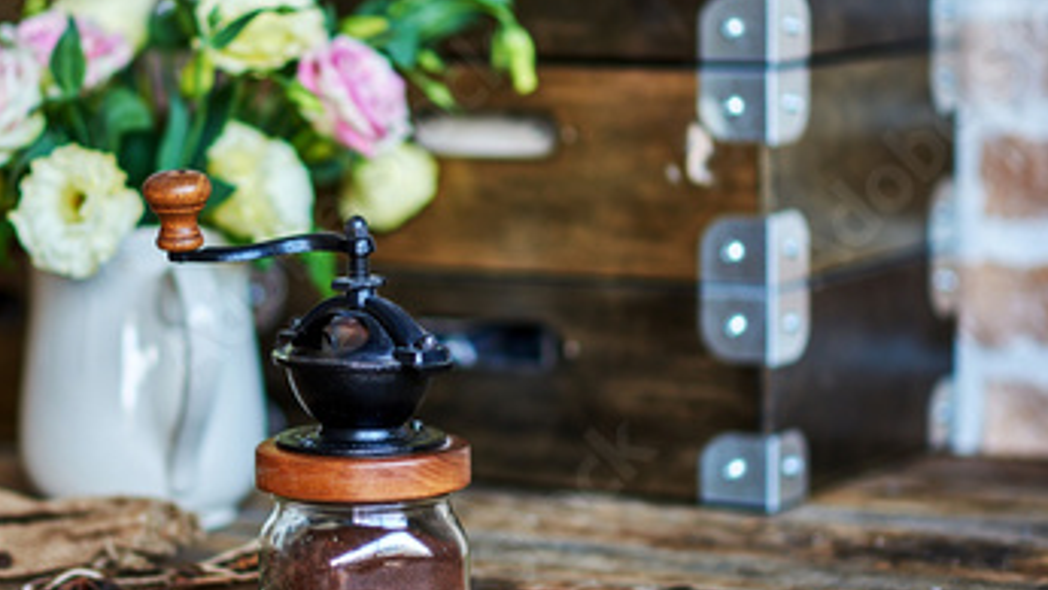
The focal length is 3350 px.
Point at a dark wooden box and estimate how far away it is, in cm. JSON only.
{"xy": [536, 253], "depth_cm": 180.0}
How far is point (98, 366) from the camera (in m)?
1.733
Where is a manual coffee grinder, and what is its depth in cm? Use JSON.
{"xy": [350, 463], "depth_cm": 148.0}
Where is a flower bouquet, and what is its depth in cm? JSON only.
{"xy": [189, 92], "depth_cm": 173.9}
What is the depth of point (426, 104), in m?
1.829
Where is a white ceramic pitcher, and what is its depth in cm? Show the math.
Pixel: (144, 381)
Edges: (126, 241), (208, 527)
Size in pixels = √((208 - 126)² + (527 - 241)²) = 298 px
Actual size ≈ 15.4 cm
Depth = focal length × actual size / size in pixels = 3350 × 15.4 / 298 = 173.1 cm
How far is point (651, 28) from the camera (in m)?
1.756
